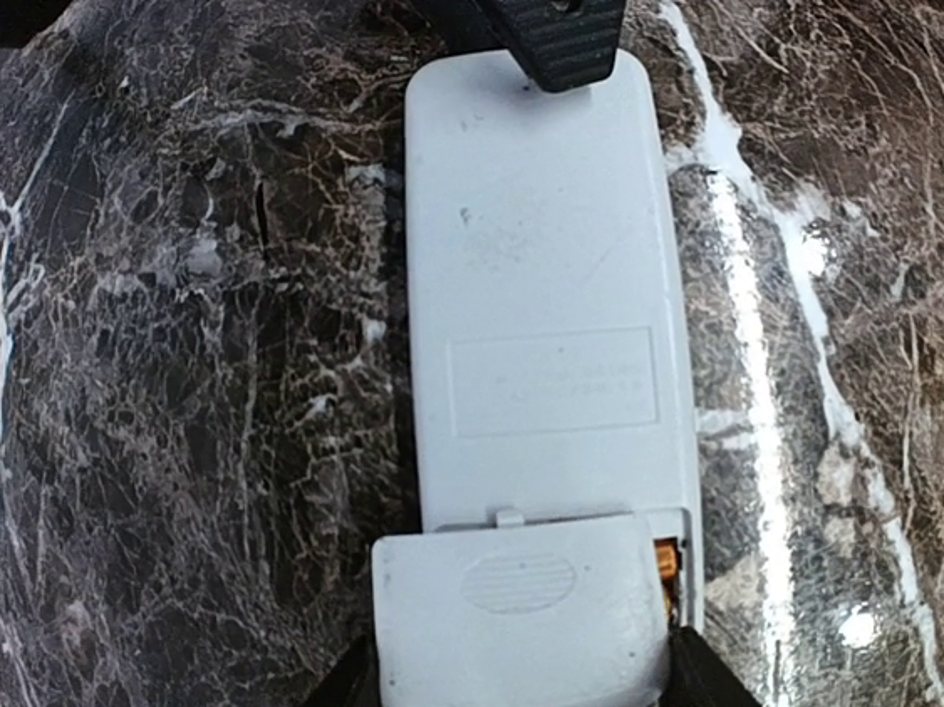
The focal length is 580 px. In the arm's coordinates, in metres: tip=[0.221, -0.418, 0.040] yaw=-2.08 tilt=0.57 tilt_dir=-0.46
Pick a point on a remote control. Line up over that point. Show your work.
Remote control: at (539, 285)
Where the gripper would land: (529, 658)
Gap right in the image: about 0.002 m
Gap up in the image: about 0.068 m
Image right, in the arm's axes = (cos(yaw), sin(yaw)) = (cos(-2.08), sin(-2.08)) = (-0.487, -0.873)
Image up, in the arm's axes = (-sin(yaw), cos(yaw)) = (0.873, -0.487)
Move = gap right * image right + gap up * image up = 0.002 * (-0.487, -0.873) + 0.068 * (0.873, -0.487) = (0.058, -0.035) m
New position = tip + move = (0.221, -0.418) + (0.058, -0.035) = (0.279, -0.453) m
Length of the move = sqrt(0.058^2 + (-0.035)^2) = 0.068 m
Lined up already (within 0.02 m)? 0.068 >= 0.02, so no
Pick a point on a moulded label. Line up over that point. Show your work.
Moulded label: at (552, 382)
Where the gripper would land: (529, 658)
Gap right in the image: about 0.004 m
Gap up in the image: about 0.050 m
Image right, in the arm's axes = (cos(yaw), sin(yaw)) = (cos(-2.08), sin(-2.08)) = (-0.487, -0.873)
Image up, in the arm's axes = (-sin(yaw), cos(yaw)) = (0.873, -0.487)
Move = gap right * image right + gap up * image up = 0.004 * (-0.487, -0.873) + 0.050 * (0.873, -0.487) = (0.042, -0.028) m
New position = tip + move = (0.221, -0.418) + (0.042, -0.028) = (0.263, -0.446) m
Length of the move = sqrt(0.042^2 + (-0.028)^2) = 0.050 m
Lined up already (within 0.02 m)? 0.050 >= 0.02, so no
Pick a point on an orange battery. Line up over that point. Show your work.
Orange battery: at (666, 563)
Where the gripper would land: (529, 658)
Gap right in the image: about 0.026 m
Gap up in the image: about 0.015 m
Image right, in the arm's axes = (cos(yaw), sin(yaw)) = (cos(-2.08), sin(-2.08)) = (-0.487, -0.873)
Image up, in the arm's axes = (-sin(yaw), cos(yaw)) = (0.873, -0.487)
Move = gap right * image right + gap up * image up = 0.026 * (-0.487, -0.873) + 0.015 * (0.873, -0.487) = (0.000, -0.030) m
New position = tip + move = (0.221, -0.418) + (0.000, -0.030) = (0.221, -0.448) m
Length of the move = sqrt(0.000^2 + (-0.030)^2) = 0.030 m
Lined up already (within 0.02 m)? 0.030 >= 0.02, so no
